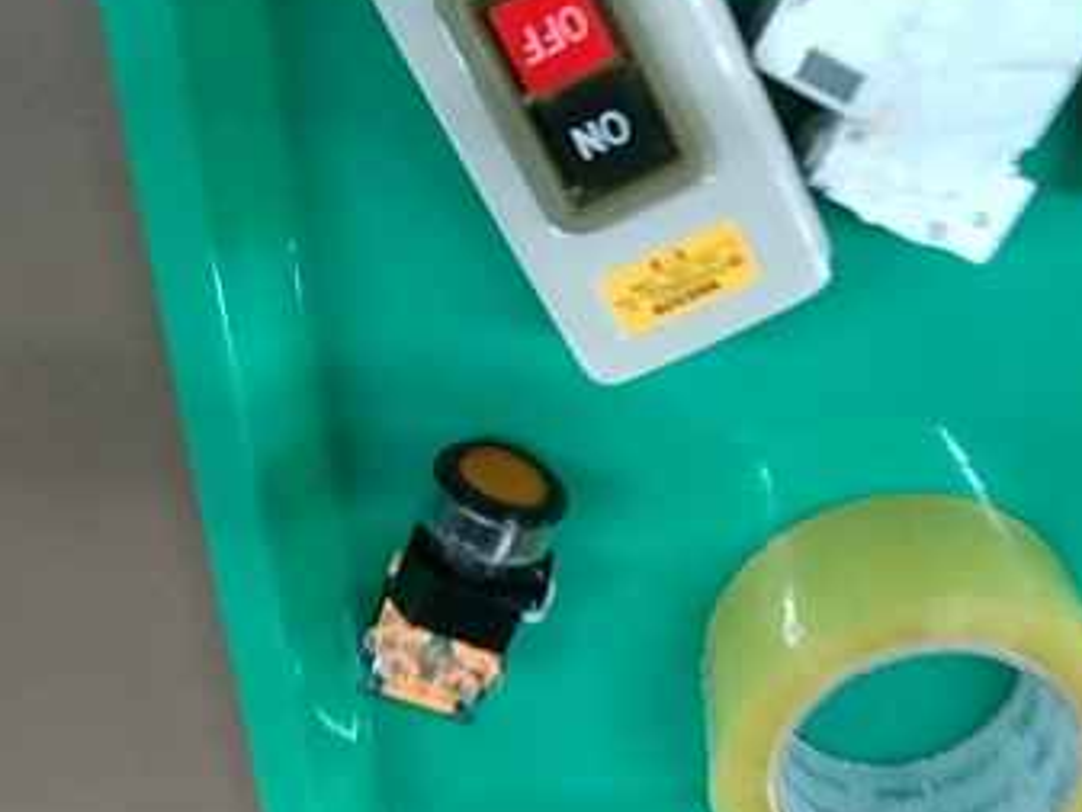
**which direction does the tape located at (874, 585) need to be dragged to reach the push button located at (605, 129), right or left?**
left

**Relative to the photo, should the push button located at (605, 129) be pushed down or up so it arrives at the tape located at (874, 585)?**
down

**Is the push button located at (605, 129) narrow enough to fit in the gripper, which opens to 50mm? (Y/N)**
Y

